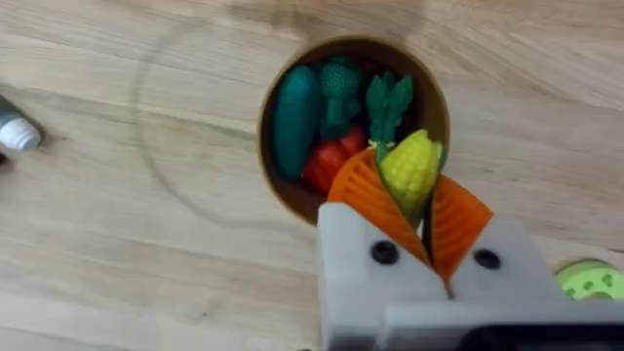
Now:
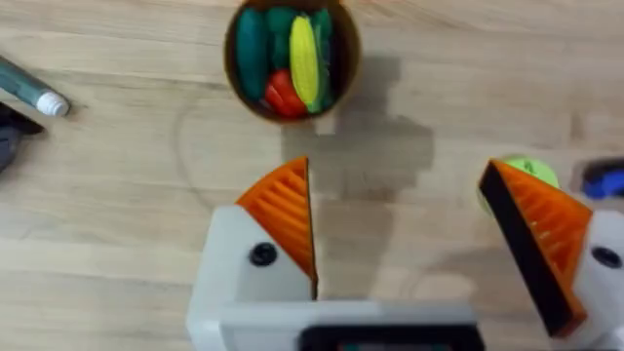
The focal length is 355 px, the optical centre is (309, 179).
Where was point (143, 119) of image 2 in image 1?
[137, 163]
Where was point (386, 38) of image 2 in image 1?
[463, 98]
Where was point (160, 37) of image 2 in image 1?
[168, 58]
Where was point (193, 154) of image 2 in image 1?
[196, 215]
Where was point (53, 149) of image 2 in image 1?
[18, 186]
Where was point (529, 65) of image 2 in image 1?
out of view
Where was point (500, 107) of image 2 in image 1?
[593, 205]
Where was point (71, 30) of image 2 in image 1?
[51, 34]
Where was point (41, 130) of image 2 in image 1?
[4, 161]
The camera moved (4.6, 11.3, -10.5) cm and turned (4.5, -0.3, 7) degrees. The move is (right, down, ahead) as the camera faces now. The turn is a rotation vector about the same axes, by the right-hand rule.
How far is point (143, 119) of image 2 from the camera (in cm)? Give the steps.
Match in image 1: (137, 163)
Lens distortion: small
With the camera's turn undone = (137, 163) rotated by (-4.5, 0.3, -7) degrees = (140, 212)
Parallax in y = 212 − 119 = 93 px
Pixels from centre = 212 − 179 = 33 px
Depth = (focal length × move down − pixels from centre × move ahead) / parallax = (355 × 11.3 − 33 × (-10.5)) / 93 = (4011.5 − (-346.5)) / 93 = 4358 / 93 = 46.9 cm
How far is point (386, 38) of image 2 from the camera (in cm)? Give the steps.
Match in image 1: (463, 98)
Lens distortion: small
With the camera's turn undone = (463, 98) rotated by (-4.5, 0.3, -7) degrees = (453, 109)
Parallax in y = 109 − 38 = 71 px
Pixels from centre = 109 − 179 = -70 px
Depth = (focal length × move down − pixels from centre × move ahead) / parallax = (355 × 11.3 − (-70) × (-10.5)) / 71 = (4011.5 − 735) / 71 = 3276.5 / 71 = 46.1 cm
